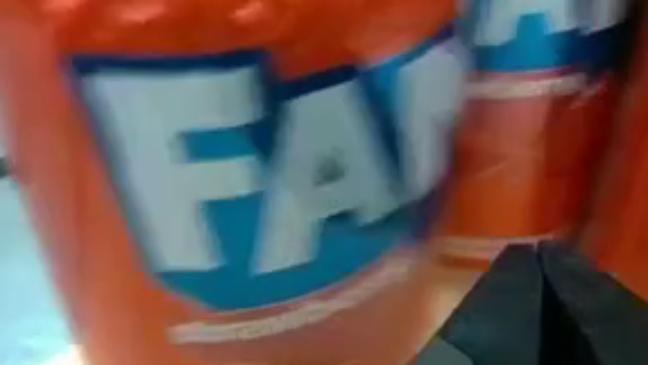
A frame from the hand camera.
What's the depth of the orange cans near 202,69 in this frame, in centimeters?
approximately 7.2cm

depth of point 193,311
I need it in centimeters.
approximately 9.6cm

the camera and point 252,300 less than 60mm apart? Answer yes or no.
no

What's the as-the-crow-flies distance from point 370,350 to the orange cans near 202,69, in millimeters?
approximately 56mm

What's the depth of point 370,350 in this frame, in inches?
approximately 4.4in

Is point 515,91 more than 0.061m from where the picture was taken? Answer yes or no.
yes

